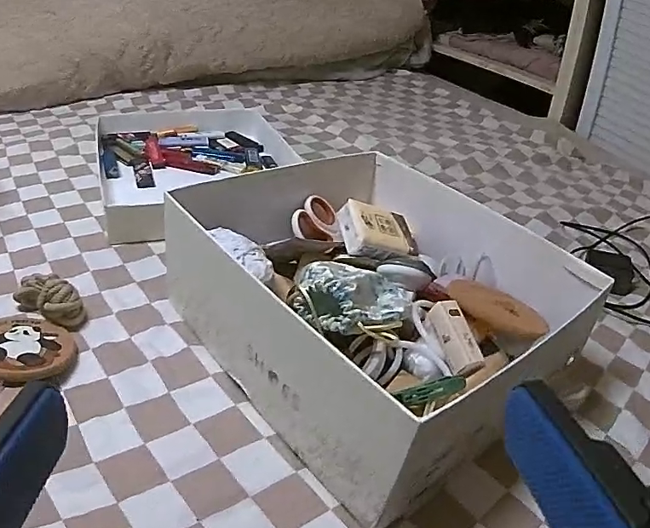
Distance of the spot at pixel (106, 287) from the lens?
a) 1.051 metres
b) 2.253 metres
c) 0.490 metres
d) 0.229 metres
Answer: c
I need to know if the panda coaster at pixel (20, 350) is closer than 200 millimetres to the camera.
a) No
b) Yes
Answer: a
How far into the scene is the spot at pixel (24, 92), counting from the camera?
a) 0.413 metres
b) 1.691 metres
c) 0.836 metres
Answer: c
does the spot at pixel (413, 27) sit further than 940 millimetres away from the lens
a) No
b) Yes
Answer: b
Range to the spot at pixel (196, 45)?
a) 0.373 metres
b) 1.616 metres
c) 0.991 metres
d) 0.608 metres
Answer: c
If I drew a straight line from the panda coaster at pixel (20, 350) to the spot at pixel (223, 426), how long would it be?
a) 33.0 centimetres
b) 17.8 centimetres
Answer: b
